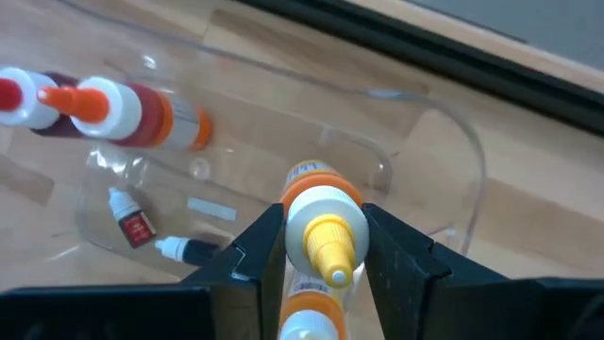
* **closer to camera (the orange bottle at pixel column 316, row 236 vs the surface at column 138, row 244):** orange bottle at pixel column 316, row 236
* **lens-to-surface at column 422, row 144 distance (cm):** 22.2
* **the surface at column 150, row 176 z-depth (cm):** 24.0
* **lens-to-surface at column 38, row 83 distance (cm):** 14.4
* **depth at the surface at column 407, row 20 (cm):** 21.3
